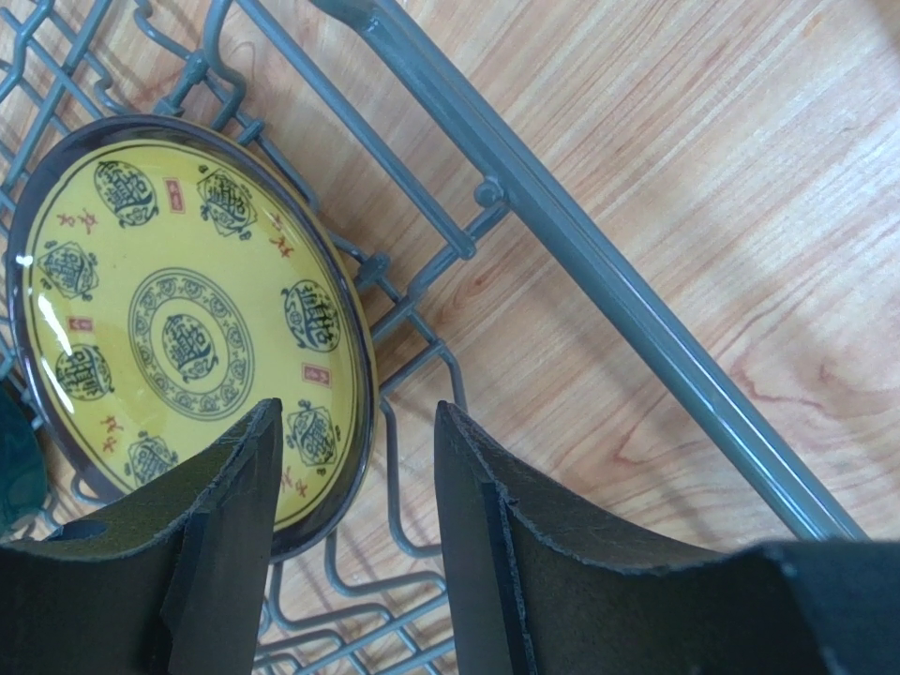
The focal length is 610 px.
Input: Stitching this image onto the left end of a panorama, would the yellow patterned plate located at 174,324 sit nearer the stitch line than the far edge?
Output: No.
Input: To make the centring error on the yellow patterned plate located at 174,324 worse, should the camera be rotated right or left?
Output: Right.
